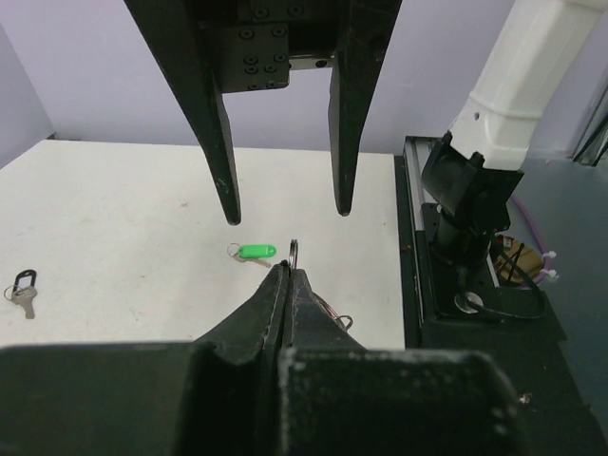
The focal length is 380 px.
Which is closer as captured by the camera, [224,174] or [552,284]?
[224,174]

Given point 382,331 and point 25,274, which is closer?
point 382,331

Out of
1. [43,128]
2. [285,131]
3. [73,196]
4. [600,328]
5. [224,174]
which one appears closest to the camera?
[224,174]

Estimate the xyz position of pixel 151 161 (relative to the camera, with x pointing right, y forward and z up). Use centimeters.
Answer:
(-27.0, 66.9, 12.6)

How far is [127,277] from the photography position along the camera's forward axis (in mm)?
458

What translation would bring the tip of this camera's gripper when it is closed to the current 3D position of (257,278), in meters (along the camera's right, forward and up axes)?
(-0.048, 0.300, -0.039)

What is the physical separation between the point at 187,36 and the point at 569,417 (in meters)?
0.400

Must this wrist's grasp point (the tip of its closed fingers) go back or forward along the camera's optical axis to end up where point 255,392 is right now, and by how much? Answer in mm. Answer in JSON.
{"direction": "back", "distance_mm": 97}

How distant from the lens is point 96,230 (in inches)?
20.83

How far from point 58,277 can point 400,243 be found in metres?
0.437

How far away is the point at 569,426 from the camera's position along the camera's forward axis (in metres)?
0.312

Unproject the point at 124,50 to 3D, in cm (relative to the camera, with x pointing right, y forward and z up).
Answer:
(-31.7, 66.2, 32.5)

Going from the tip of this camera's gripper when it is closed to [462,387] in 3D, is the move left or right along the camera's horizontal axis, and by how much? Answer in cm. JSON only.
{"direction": "right", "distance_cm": 1.9}

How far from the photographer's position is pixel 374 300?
0.420 meters

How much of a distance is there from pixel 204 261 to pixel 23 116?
1.820ft

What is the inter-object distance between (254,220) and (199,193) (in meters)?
0.119

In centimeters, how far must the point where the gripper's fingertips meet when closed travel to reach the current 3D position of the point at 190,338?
28.2

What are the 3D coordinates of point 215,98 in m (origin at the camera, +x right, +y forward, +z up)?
(-0.036, 0.155, 0.056)

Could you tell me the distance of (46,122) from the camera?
77.4 cm

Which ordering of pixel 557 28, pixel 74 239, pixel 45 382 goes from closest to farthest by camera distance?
pixel 45 382 → pixel 557 28 → pixel 74 239

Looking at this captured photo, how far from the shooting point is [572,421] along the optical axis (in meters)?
0.314

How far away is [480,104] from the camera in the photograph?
1.111ft

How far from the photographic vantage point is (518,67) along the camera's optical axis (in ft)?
0.988

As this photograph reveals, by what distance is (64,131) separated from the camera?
2.605ft

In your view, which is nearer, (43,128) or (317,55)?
(317,55)

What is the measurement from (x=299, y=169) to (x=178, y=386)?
612mm

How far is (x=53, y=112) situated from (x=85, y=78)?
0.126 meters
